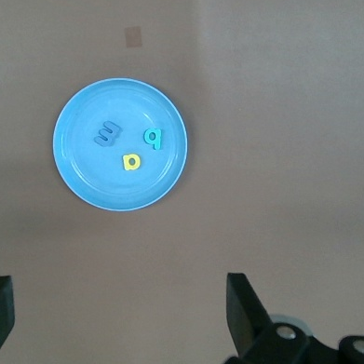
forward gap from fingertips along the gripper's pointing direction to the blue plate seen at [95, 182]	39cm
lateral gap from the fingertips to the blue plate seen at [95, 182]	Left: 7cm
